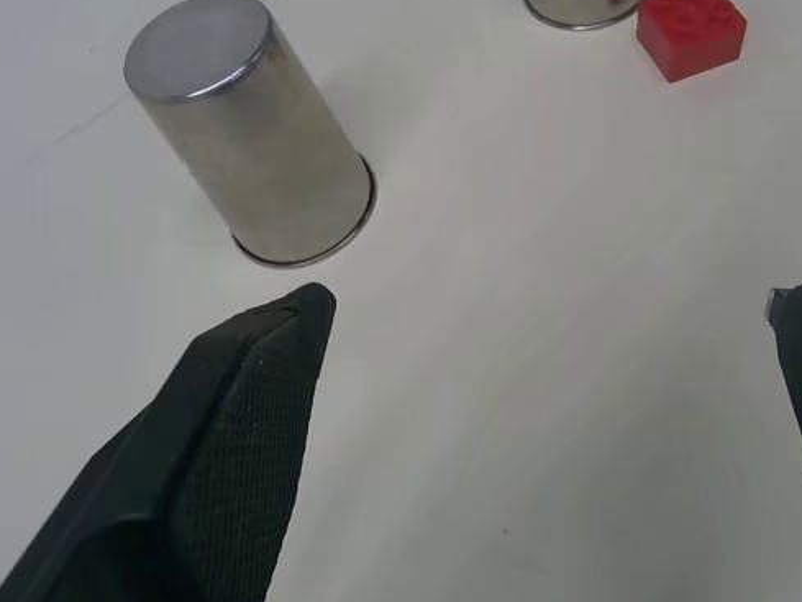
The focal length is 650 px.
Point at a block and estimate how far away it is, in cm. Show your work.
Location: (689, 28)
Opposite edges: (643, 44), (736, 11)
Size in pixels = sqrt((736 - 643)**2 + (44 - 11)**2) = 99 px
Real size ~ 3.7 cm
Depth = focal length * real size / size in pixels = 650 * 3.7 / 99 = 24.3 cm
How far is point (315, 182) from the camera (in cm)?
22.8
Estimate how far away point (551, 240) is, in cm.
23.2
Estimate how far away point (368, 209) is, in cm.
25.4
